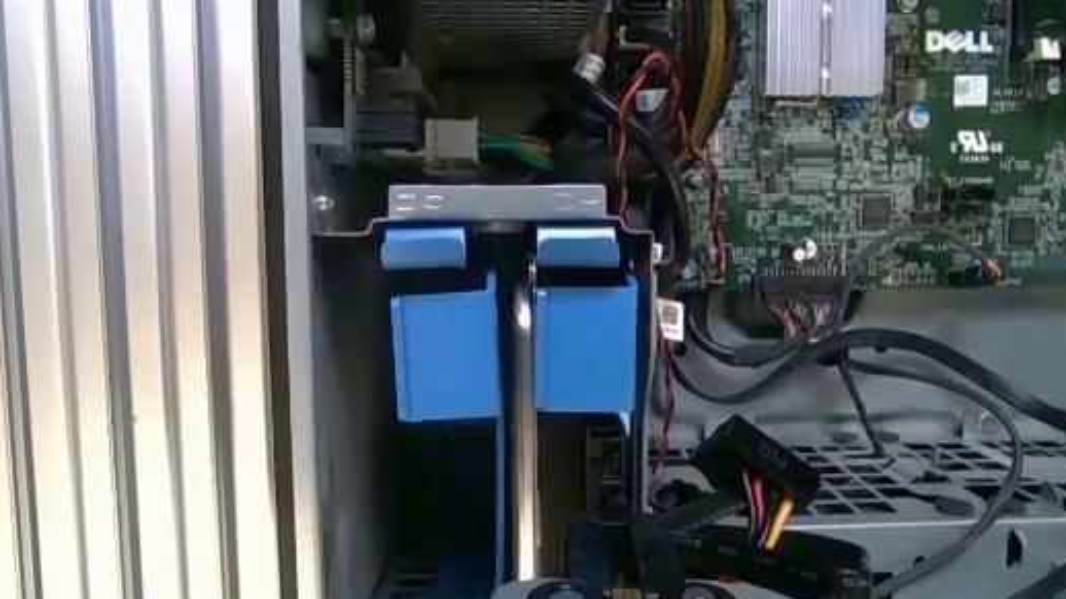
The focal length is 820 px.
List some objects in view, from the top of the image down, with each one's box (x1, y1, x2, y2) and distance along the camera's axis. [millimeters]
1. multicolored wire bundle: [477, 134, 554, 171]; 240 mm
2. black cable: [685, 294, 801, 368]; 303 mm
3. black power connector: [691, 416, 819, 508]; 168 mm
4. multicolored wire bundle: [743, 471, 794, 552]; 167 mm

